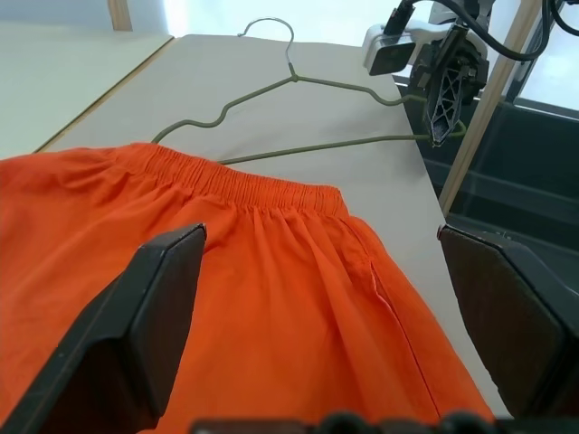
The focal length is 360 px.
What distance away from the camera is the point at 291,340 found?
7.46 inches

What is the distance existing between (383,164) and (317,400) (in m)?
0.24

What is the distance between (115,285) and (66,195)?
254 millimetres

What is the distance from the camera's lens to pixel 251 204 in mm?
281

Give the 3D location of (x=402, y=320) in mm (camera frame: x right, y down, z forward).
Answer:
(62, 57, 197)

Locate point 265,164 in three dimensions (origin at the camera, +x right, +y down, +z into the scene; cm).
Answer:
(-2.3, -5.2, 34.6)

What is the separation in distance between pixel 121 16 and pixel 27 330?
702 millimetres

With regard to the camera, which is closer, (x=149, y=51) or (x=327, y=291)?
(x=327, y=291)

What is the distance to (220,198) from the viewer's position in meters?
0.28

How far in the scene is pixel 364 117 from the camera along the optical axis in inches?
16.91

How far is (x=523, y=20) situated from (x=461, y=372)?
65.9 centimetres

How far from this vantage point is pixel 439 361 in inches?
6.97

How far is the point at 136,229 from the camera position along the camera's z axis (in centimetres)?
25.0

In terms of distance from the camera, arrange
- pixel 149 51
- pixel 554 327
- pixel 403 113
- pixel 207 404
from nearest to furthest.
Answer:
pixel 554 327 → pixel 207 404 → pixel 403 113 → pixel 149 51

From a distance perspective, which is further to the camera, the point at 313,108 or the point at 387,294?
the point at 313,108

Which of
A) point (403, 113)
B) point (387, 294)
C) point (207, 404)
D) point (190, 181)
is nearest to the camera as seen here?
point (207, 404)

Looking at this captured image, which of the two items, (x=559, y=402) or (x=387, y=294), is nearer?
(x=559, y=402)

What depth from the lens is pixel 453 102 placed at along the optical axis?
0.34 meters

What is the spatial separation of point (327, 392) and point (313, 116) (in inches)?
12.98

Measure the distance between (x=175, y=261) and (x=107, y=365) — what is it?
0.03 meters

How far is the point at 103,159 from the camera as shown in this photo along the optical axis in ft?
0.96

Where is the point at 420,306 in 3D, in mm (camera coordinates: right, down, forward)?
(73, 50, 199)

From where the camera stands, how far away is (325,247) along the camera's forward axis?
24.7cm
